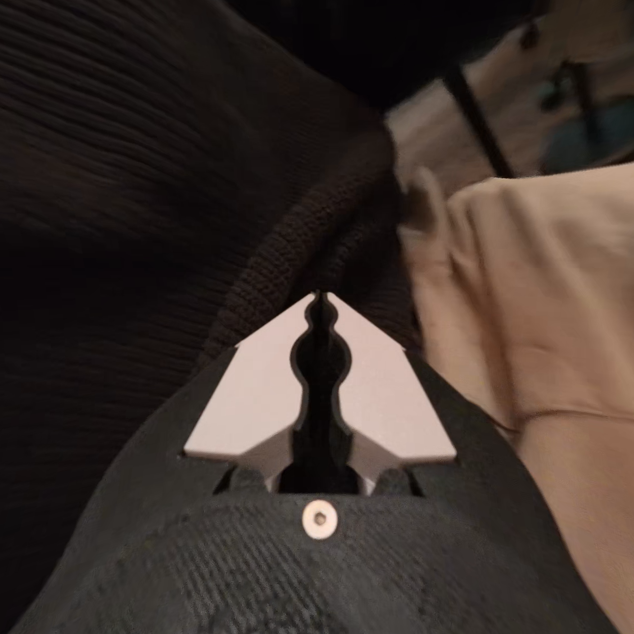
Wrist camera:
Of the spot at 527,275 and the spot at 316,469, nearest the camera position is the spot at 316,469.
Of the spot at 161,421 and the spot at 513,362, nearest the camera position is the spot at 161,421.
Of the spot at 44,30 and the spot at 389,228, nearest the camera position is the spot at 44,30.
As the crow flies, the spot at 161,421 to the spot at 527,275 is 0.199 m.
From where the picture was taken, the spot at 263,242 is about 0.156 m away.
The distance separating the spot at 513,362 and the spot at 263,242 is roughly 0.152 m.
